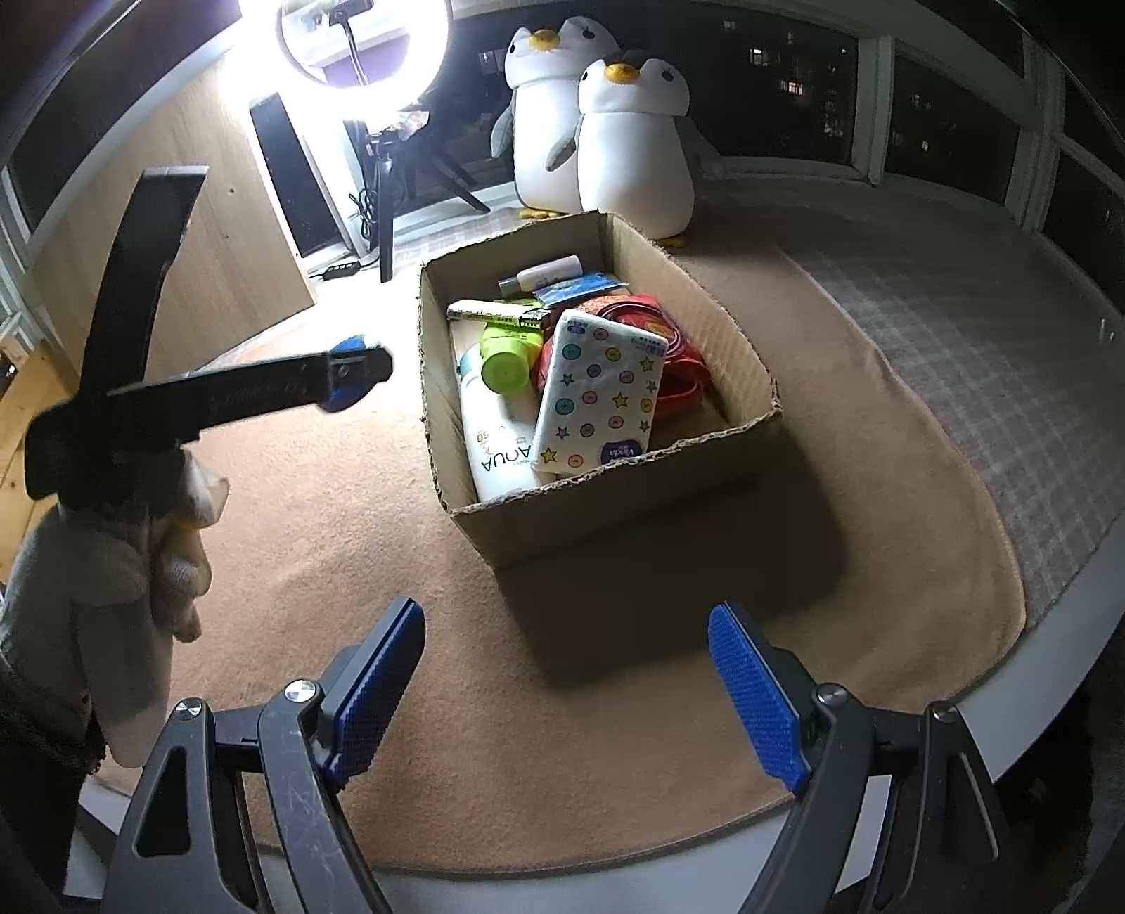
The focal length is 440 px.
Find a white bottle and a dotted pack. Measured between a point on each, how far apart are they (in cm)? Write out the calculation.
White bottle: at (493, 436), depth ≈ 23.3 cm
Dotted pack: at (600, 394), depth ≈ 19.4 cm
Difference across the image ≈ 5.7 cm
Depth difference = 23.3 - 19.4 = 3.9 cm
Straight-line distance = √(difference across the image² + depth difference²) = √(5.7² + 3.9²) = 6.9 cm
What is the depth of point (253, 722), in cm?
6.0
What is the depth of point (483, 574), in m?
0.23
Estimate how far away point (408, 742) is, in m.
0.19
